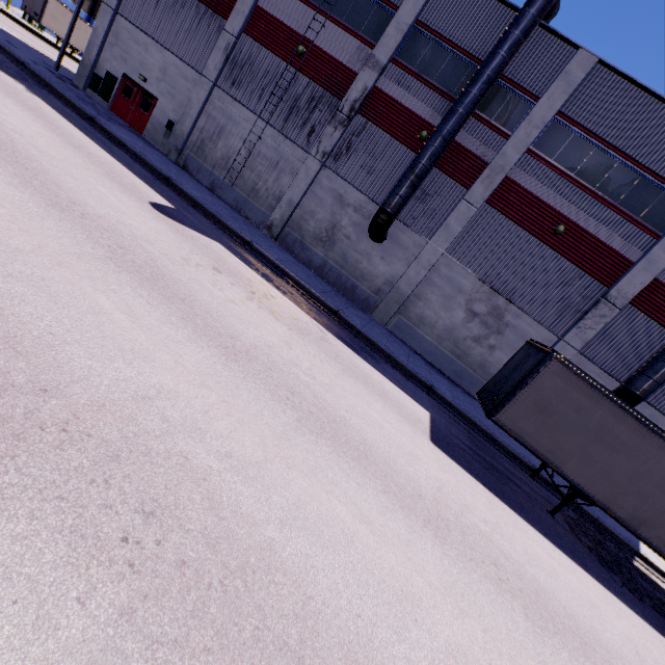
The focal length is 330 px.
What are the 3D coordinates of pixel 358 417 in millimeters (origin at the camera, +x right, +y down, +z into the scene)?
(621, 1986, 7797)

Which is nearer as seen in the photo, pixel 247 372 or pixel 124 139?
pixel 247 372

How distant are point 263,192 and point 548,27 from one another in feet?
49.7

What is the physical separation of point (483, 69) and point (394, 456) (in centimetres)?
1618

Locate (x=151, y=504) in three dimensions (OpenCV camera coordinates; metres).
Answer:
(-1.80, 1.71, 3.30)

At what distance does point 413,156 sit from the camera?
1689 cm

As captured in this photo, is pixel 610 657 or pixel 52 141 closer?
pixel 610 657

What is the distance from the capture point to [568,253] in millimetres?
15766

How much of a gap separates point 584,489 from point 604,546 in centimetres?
333

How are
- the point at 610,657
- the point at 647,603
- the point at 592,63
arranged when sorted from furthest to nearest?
the point at 592,63, the point at 647,603, the point at 610,657

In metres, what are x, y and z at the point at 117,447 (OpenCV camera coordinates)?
(-2.31, 1.23, 3.57)

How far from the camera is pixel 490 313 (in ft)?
55.7

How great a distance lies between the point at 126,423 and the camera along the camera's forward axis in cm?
387

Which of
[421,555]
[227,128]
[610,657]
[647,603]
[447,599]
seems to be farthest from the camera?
[227,128]

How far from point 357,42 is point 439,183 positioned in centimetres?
824

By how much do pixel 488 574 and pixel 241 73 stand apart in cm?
2387

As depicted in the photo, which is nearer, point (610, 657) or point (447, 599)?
point (447, 599)

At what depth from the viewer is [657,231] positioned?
14.8 metres

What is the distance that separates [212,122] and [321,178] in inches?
296

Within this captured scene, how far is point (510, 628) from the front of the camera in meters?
5.07

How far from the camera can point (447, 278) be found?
17.3 meters

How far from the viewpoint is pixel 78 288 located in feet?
17.5

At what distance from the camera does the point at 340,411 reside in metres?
7.43
